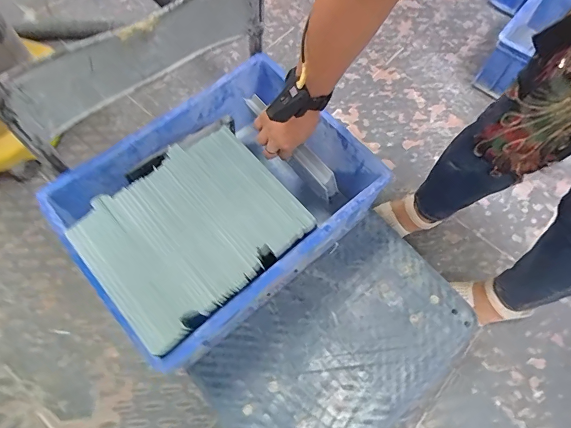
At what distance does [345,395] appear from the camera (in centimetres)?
66.9

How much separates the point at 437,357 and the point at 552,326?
367 millimetres

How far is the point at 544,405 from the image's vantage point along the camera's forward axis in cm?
79.9

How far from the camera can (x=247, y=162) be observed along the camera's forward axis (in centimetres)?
65.7

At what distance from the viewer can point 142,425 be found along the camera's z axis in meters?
0.772

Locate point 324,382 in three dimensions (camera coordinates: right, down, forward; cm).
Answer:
(6.8, 29.4, 67.5)

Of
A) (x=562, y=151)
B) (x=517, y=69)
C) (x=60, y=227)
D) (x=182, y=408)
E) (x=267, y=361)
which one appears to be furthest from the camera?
(x=517, y=69)

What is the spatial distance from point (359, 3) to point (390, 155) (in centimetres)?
69.0

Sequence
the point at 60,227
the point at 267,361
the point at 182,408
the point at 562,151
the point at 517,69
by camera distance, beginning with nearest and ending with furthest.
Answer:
the point at 562,151 < the point at 60,227 < the point at 267,361 < the point at 182,408 < the point at 517,69

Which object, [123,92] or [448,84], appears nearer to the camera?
[123,92]

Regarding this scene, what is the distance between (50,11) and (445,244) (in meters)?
1.406

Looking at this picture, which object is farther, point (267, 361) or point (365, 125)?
point (365, 125)

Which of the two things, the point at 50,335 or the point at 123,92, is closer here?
the point at 123,92

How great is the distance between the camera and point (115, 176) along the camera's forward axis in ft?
2.245

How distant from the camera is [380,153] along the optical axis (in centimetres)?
105.9

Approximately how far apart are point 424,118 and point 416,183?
0.214 m

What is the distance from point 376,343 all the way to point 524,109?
0.448 metres

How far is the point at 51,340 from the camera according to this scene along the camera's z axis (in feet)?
2.772

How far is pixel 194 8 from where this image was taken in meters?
0.593

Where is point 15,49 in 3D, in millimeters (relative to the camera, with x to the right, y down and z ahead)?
(-601, -368, 867)

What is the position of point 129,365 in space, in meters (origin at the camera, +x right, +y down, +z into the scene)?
(-0.324, 0.315, 0.809)

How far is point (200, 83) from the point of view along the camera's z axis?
112.4 cm

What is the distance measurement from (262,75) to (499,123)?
16.45 inches
